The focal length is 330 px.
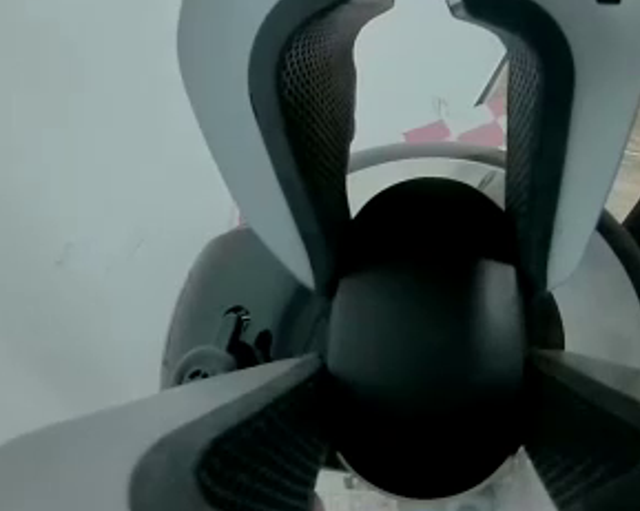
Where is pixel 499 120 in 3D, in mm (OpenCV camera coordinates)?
(312, -238, 498)

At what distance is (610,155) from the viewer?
70mm

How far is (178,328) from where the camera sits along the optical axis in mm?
148

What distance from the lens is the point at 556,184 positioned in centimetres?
8.0

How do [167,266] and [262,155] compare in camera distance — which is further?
[167,266]

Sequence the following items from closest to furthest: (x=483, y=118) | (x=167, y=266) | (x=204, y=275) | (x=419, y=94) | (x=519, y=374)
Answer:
(x=519, y=374) < (x=204, y=275) < (x=483, y=118) < (x=167, y=266) < (x=419, y=94)

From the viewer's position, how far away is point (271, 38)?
0.078m

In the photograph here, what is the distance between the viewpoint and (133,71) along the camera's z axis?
0.454 metres

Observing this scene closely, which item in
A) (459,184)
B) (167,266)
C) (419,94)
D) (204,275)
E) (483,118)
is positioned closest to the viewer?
(459,184)

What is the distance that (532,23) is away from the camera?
56mm

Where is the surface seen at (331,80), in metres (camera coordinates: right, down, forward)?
(0.002, -0.057, 0.102)

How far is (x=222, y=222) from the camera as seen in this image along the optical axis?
0.690 m

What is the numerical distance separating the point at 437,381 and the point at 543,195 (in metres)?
0.062

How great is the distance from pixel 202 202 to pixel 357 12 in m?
0.601

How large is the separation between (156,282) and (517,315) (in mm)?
659

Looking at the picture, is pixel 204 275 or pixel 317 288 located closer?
pixel 317 288

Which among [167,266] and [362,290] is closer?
[362,290]

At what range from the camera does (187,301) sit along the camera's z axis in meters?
0.152

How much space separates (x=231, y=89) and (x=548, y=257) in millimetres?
112

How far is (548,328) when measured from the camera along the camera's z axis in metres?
0.092

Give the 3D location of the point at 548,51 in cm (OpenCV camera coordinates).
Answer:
(5.4, -5.0, 5.9)

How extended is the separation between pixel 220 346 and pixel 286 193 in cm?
6.3

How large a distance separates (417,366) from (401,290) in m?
0.020
